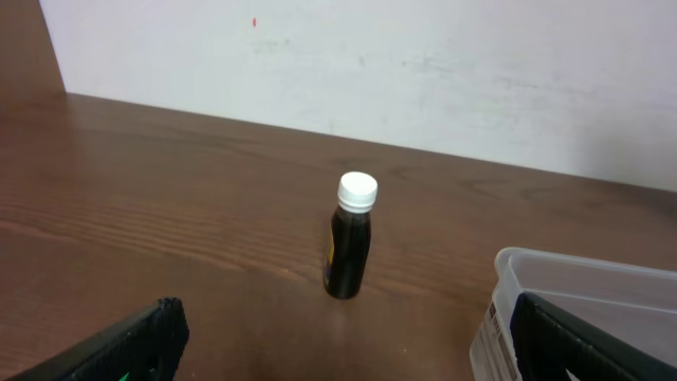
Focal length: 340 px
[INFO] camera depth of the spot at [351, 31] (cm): 53.0
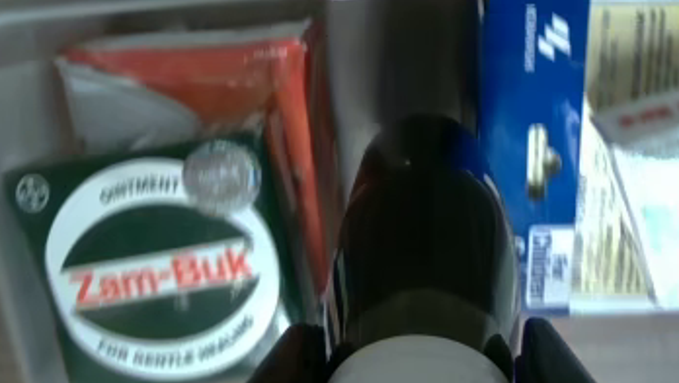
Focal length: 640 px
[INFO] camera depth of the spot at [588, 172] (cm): 17.6
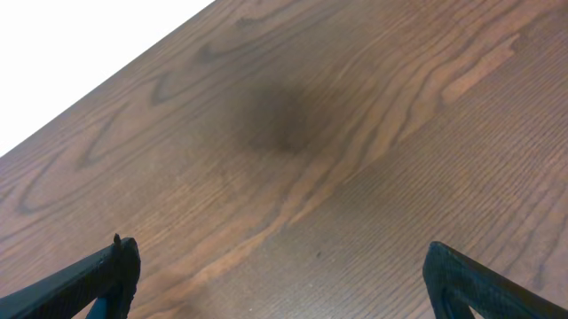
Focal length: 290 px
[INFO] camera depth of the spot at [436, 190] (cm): 29.7
